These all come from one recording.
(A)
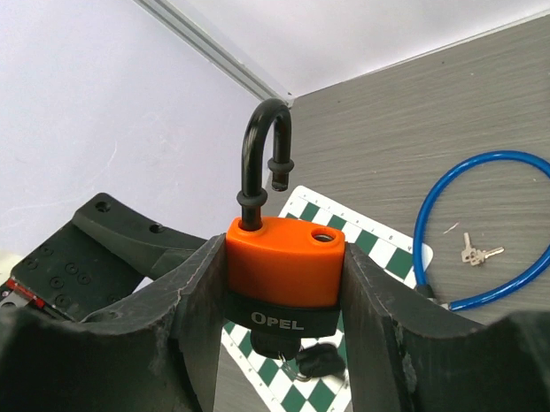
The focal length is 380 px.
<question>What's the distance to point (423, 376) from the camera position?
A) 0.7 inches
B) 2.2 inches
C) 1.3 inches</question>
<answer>B</answer>
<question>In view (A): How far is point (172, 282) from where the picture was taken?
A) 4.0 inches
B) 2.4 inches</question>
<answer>A</answer>
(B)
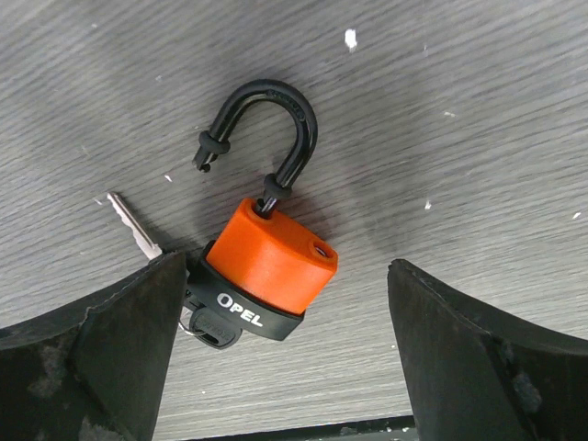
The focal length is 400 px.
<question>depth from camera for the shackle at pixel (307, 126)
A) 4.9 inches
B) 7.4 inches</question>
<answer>A</answer>
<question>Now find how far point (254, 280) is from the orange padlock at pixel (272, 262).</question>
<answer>0.4 inches.</answer>
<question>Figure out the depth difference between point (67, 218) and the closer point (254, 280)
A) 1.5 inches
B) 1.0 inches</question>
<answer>B</answer>
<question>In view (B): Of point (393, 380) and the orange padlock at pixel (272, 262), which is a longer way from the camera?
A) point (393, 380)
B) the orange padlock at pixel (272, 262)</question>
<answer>A</answer>
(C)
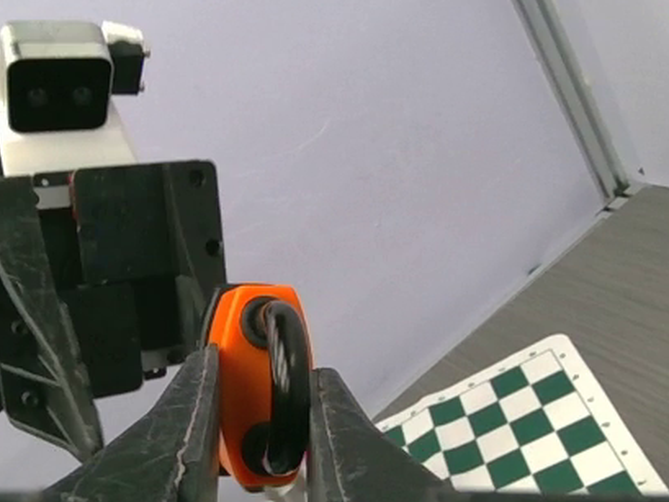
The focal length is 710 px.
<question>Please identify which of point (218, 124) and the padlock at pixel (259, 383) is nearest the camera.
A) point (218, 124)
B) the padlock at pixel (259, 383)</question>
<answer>B</answer>
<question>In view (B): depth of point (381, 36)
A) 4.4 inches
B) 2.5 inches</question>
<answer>A</answer>
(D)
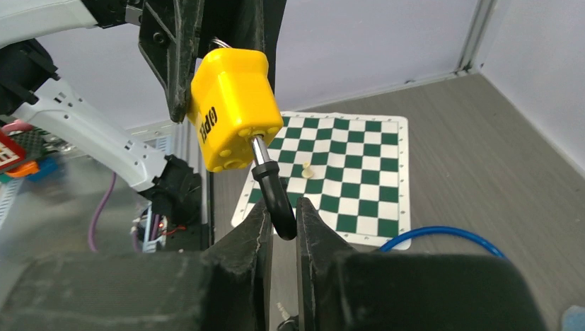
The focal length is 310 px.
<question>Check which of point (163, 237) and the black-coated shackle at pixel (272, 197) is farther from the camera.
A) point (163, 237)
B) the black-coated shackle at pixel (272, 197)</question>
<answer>A</answer>
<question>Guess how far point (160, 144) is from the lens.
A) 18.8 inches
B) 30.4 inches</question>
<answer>B</answer>
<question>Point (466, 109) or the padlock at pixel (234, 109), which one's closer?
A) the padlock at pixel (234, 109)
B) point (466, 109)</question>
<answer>A</answer>
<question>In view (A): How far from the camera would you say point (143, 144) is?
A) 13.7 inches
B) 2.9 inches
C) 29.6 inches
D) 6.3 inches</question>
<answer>C</answer>
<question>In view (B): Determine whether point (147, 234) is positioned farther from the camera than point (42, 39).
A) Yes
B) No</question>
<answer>A</answer>
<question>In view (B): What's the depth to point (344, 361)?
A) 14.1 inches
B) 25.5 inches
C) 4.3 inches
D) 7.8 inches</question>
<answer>D</answer>
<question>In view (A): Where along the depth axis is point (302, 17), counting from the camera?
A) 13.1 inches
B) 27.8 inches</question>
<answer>B</answer>
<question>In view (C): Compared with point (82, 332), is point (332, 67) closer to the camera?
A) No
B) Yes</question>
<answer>A</answer>
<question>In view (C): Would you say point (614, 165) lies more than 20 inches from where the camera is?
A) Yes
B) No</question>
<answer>A</answer>
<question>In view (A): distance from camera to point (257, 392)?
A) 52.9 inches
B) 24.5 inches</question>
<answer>B</answer>
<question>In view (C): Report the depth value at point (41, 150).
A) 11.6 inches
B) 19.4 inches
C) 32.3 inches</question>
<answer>A</answer>
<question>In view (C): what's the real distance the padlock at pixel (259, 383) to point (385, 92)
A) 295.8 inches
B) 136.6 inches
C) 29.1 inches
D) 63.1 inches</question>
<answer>C</answer>
